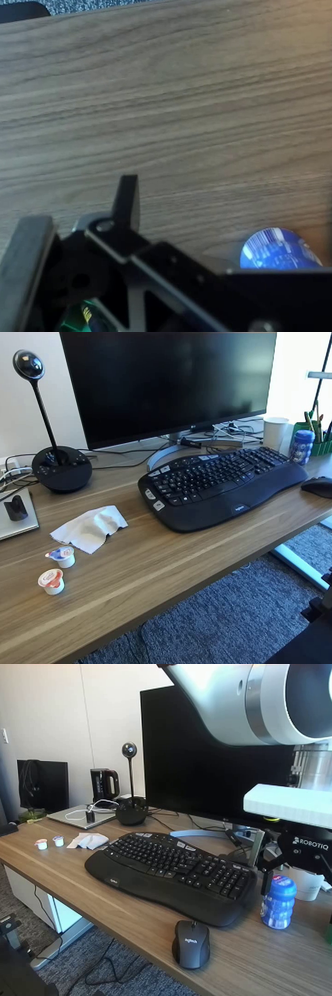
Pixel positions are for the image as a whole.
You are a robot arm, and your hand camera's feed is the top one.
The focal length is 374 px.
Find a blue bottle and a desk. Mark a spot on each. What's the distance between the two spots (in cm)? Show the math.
Blue bottle: pixel (278, 252), depth ≈ 26.0 cm
Desk: pixel (134, 117), depth ≈ 28.3 cm
Offset across the image ≈ 14.0 cm
Depth offset = 28.3 - 26.0 = 2.3 cm
Total distance = √(offset across the image² + depth offset²) = √(14.0² + 2.3²) = 14.2 cm
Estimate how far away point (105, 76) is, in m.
0.276
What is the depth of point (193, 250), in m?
0.308
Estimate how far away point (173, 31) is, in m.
0.268
